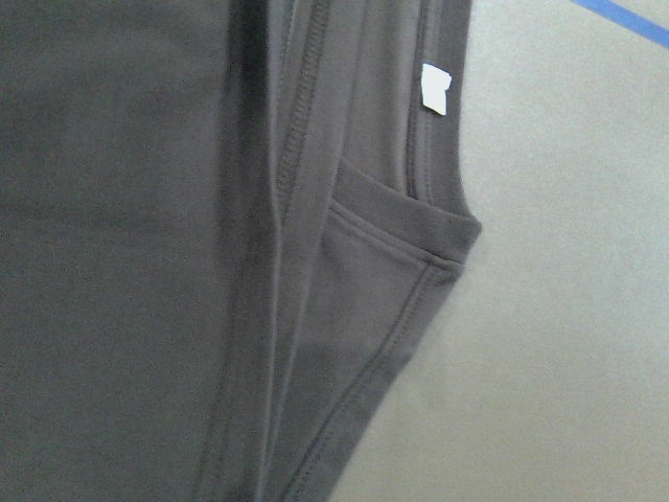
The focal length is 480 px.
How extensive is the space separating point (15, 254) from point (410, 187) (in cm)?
13.7

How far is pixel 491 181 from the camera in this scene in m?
0.204

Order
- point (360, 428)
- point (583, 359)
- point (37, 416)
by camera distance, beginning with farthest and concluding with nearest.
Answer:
1. point (583, 359)
2. point (360, 428)
3. point (37, 416)

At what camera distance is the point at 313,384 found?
16.9cm

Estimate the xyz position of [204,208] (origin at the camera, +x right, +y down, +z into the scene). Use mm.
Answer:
(-45, -14, 165)

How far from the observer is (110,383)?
0.150 meters

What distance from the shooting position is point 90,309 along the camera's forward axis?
0.494 ft

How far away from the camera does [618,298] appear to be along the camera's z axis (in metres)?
0.216

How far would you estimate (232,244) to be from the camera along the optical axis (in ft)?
0.545

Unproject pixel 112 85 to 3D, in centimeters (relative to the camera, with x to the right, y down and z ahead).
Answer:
(-7.4, -5.5, 16.1)

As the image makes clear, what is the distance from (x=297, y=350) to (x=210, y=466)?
0.046 m

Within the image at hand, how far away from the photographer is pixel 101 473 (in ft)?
0.480

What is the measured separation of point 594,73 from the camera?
0.229m

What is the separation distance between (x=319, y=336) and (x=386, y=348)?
0.085 feet

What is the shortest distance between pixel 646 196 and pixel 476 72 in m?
0.103

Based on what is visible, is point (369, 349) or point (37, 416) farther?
point (369, 349)

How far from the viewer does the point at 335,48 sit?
0.616 ft

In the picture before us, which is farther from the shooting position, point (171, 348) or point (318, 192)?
point (318, 192)

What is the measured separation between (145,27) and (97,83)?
0.026 m

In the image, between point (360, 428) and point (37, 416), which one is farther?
point (360, 428)

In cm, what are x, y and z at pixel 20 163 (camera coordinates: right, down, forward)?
(-9.8, -2.7, 15.0)

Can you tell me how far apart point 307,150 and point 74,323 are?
9.7 centimetres

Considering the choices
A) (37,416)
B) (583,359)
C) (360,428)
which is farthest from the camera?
(583,359)
